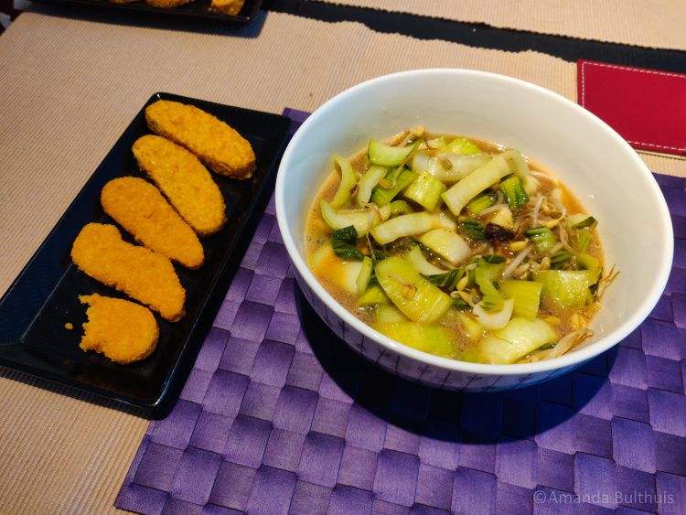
The direct distance between the golden fried nugget at <129, 269> and the bowl rim at <448, 361> works out to 22.5 cm.
The actual distance between pixel <208, 414> and the bok choy piece at <410, 226> is close to 14.8 cm.
The distance from pixel <625, 405> to pixel <241, 22> is 40.5 cm.
The bowl rim lies at roughly 27.9 cm from the camera.
In this image, the depth of the bok choy piece at <410, 226> is roughly 36.0 cm.
As far as I can tell, pixel <241, 22> is 54.3 cm from the camera.
The golden fried nugget at <129, 269> lies at roughly 41.2 cm from the camera.
Along the camera's viewing axis, pixel <625, 405> is 35.6 cm out.
